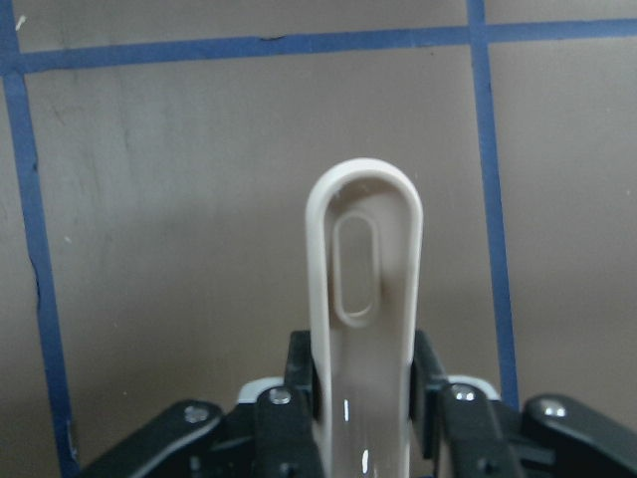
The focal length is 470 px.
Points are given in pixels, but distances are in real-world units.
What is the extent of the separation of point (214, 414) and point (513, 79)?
23.3 centimetres

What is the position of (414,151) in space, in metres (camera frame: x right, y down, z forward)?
(0.047, -0.046, 0.249)

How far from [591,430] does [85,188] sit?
0.23 meters

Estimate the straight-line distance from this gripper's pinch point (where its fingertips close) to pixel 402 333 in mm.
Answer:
23

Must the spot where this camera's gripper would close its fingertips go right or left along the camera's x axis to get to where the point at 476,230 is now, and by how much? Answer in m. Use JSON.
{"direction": "right", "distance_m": 0.071}

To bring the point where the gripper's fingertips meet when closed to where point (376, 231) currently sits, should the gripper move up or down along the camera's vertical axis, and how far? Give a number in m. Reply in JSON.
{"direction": "up", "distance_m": 0.041}

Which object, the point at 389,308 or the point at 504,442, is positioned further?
the point at 389,308

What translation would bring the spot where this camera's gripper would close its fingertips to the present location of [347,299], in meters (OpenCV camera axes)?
(-0.001, -0.008, 0.075)

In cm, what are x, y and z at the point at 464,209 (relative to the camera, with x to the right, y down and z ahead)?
(7.5, -1.5, 25.4)

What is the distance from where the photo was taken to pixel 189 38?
0.23 m

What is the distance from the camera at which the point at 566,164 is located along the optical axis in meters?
0.26

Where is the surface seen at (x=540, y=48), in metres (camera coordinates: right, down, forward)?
(0.117, -0.104, 0.254)

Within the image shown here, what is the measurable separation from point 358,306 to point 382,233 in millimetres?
103

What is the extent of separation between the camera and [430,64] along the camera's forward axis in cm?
24.8

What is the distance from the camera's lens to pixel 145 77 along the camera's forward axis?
0.23m

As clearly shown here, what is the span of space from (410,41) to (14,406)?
27.7cm

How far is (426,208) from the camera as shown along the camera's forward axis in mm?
252

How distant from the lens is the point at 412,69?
0.810 feet

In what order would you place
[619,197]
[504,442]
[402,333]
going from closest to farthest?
[504,442]
[402,333]
[619,197]

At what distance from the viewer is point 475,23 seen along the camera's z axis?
25.0cm

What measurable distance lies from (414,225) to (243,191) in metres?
0.13

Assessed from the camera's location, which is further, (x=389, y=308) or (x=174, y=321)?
(x=174, y=321)

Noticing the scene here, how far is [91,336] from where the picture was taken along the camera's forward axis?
0.24 m

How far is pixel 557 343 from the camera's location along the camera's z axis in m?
0.26

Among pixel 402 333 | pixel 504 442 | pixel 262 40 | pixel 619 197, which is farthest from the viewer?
pixel 619 197

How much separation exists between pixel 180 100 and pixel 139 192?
51 millimetres
